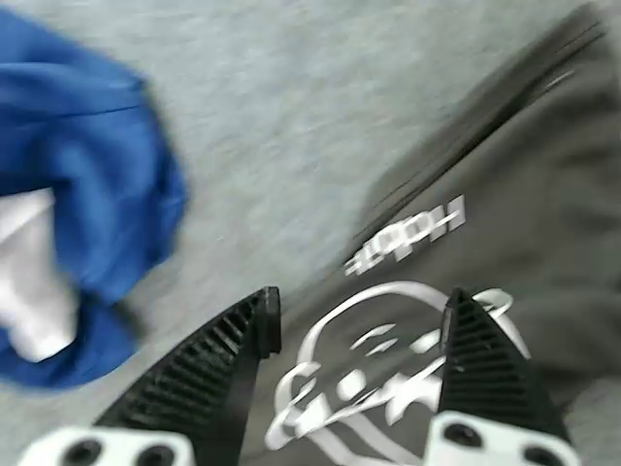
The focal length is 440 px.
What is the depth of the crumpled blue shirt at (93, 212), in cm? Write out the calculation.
Actual size ≈ 19.0 cm
Opposite edges: (93, 51), (93, 380)
Apparent size = 380 − 51 = 329 px
Distance from the camera = focal length × actual size ÷ apparent size = 440 × 19.0 ÷ 329 = 25.4 cm
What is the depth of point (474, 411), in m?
0.08
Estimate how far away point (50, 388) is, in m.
0.24
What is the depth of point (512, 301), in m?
0.25
